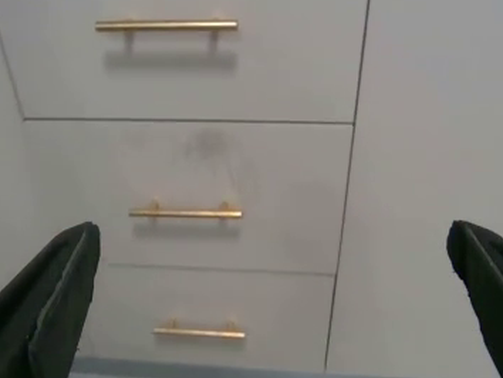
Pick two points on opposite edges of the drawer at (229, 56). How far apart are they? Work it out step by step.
Physical size ≈ 41.7 cm
Edges: (7, 56), (360, 56)
Apparent size = 360 − 7 = 353 px
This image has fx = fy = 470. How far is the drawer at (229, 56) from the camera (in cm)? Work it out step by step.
Distance from the camera = focal length × physical size ÷ apparent size = 470 × 41.7 ÷ 353 = 55.5 cm
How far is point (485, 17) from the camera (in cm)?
50.7
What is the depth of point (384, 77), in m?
0.554
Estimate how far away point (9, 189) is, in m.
0.685
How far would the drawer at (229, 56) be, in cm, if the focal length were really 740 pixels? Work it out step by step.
Distance from the camera = focal length × physical size ÷ apparent size = 740 × 41.7 ÷ 353 = 87.4 cm
